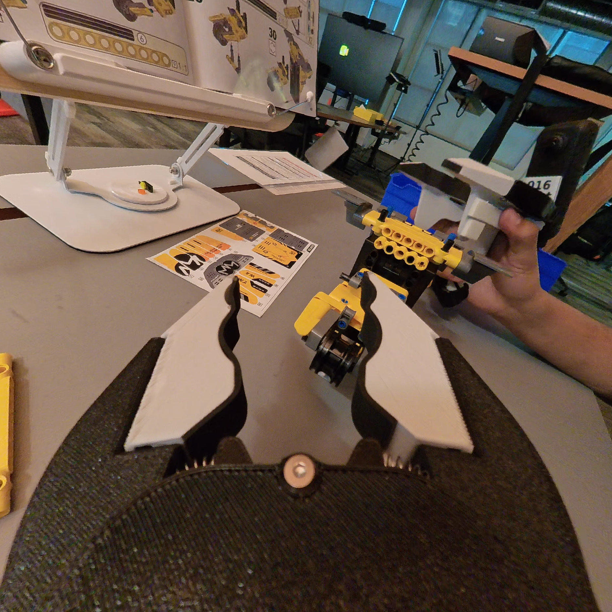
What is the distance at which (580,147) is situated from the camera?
25.6 centimetres

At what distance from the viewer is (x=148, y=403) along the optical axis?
0.226ft

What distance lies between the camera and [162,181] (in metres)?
0.375

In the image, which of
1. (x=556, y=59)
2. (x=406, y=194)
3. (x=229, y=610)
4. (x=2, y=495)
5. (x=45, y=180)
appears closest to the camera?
(x=229, y=610)

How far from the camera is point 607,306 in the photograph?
310.8 cm

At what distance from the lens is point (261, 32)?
257 mm

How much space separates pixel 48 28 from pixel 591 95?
176.3 centimetres

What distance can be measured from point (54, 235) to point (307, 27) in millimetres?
358

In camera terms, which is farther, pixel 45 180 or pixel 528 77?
pixel 528 77

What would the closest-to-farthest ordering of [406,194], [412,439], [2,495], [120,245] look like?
[412,439], [2,495], [120,245], [406,194]

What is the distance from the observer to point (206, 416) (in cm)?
6.6

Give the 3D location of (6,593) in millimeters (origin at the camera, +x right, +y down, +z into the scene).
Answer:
(-46, 44, 41)

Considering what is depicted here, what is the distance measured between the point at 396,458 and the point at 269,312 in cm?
20.5

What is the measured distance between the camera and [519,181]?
0.224m

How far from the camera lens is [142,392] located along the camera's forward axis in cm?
7.1

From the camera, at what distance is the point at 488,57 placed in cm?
119.4

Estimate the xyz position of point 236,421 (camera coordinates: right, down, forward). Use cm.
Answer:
(-1.9, 3.2, 7.2)

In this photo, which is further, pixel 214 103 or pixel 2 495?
pixel 214 103

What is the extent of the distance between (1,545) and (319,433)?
0.158 m

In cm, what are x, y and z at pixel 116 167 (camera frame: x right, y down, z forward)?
(-26.6, -19.4, 36.7)

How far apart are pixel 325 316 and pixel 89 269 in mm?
214

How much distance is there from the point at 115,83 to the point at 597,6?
668.0 centimetres

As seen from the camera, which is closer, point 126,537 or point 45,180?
point 126,537
